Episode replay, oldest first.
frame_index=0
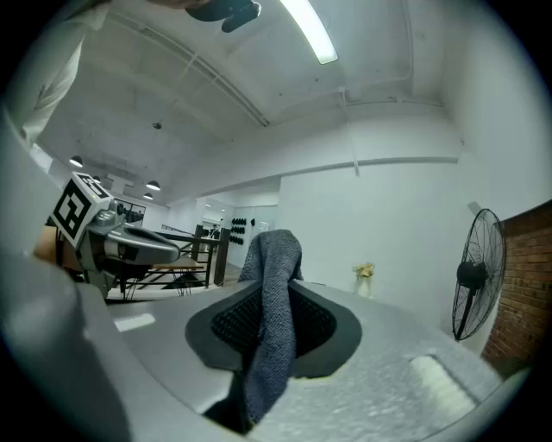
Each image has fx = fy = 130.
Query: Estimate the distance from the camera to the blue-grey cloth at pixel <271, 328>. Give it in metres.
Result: 0.08
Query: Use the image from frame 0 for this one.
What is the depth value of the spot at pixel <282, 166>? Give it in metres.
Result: 1.83
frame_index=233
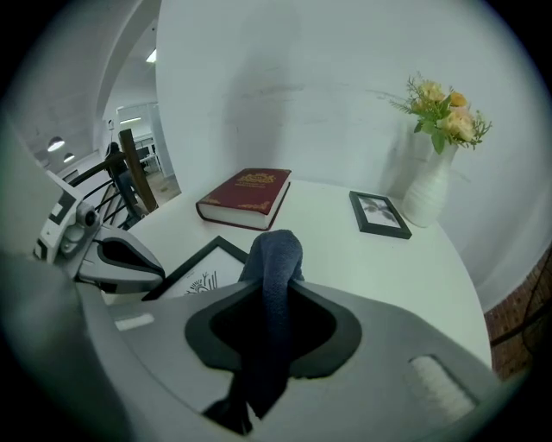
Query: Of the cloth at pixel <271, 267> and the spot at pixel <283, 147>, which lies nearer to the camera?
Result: cloth at pixel <271, 267>
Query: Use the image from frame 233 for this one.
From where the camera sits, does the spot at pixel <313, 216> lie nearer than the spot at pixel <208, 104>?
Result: yes
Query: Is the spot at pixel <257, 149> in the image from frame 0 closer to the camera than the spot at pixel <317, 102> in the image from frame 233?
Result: no
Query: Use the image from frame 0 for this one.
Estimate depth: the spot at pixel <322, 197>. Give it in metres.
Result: 1.46
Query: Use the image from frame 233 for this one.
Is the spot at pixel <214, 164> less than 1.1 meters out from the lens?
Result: yes
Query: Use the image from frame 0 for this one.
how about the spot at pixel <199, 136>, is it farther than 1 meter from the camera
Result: yes
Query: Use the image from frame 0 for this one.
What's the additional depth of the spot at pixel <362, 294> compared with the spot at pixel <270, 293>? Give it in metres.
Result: 0.80
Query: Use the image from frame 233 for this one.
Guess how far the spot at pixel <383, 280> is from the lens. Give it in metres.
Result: 0.14
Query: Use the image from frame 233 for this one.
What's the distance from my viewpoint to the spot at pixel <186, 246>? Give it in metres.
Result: 0.20
